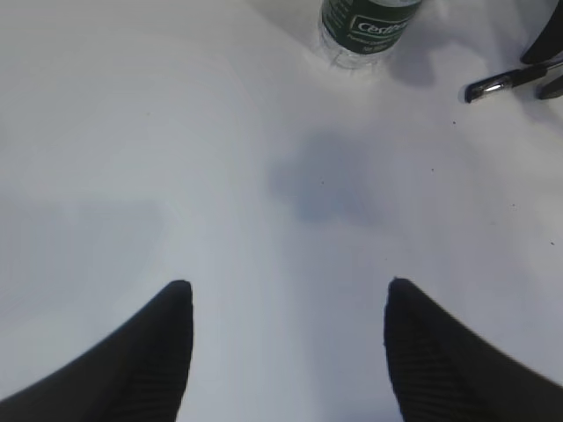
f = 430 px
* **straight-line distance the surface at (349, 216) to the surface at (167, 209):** 126 mm
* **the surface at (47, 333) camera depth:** 275 mm
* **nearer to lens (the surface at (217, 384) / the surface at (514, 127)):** The surface at (217, 384)
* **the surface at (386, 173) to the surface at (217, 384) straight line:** 183 mm
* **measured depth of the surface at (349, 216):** 304 mm
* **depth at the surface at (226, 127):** 309 mm
